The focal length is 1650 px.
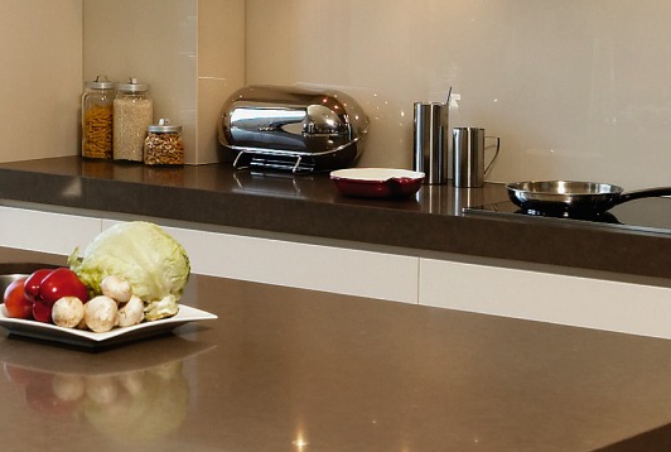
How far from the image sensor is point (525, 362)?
2.03 metres

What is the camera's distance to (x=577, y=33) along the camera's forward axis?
4009mm

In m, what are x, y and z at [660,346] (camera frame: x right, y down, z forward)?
(0.42, 0.15, 2.15)

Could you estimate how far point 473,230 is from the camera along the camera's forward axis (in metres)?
3.48

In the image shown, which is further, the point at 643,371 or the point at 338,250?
the point at 338,250

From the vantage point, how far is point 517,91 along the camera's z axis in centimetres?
413

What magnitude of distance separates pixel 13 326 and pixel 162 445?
0.60 meters

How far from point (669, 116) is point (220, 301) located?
177cm

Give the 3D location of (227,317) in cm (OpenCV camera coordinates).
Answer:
(-15, 13, 231)

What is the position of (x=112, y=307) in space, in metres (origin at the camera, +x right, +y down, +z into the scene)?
(-0.28, 0.10, 2.07)

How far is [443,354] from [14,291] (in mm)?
566

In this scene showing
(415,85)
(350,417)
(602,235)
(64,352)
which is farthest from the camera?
(415,85)

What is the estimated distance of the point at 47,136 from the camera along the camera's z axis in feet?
14.8

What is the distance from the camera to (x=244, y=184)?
4014 millimetres

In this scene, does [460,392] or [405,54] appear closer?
[460,392]

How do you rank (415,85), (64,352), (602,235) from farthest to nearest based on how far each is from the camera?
(415,85), (602,235), (64,352)

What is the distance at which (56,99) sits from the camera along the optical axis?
4.55 metres

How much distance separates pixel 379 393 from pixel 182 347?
1.17ft

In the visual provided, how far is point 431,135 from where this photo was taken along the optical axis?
13.6 ft

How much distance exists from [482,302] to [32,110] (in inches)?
61.9

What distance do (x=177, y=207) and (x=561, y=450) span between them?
241cm

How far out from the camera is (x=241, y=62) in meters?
4.59

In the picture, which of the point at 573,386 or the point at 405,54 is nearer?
the point at 573,386
